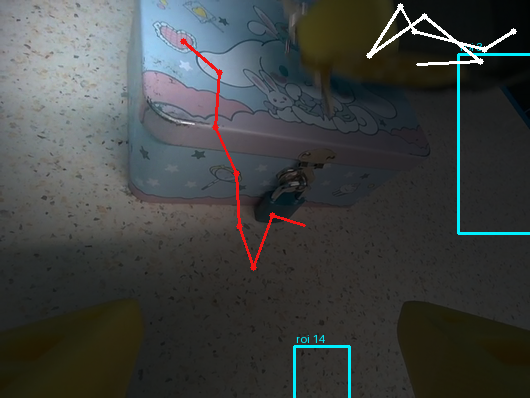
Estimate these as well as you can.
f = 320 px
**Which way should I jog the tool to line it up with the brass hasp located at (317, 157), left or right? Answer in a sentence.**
Relative to the end effector, the brass hasp located at (317, 157) falls on the right.

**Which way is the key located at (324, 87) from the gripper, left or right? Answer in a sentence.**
From the hand's current position, the key located at (324, 87) is to the right.

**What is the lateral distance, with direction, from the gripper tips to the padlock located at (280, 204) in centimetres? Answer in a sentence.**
The horizontal offset in the image from the tool tip to the padlock located at (280, 204) is 0.6 centimeters to the right.

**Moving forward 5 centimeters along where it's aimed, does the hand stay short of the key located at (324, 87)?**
Yes

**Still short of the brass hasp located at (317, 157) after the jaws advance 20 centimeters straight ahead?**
No

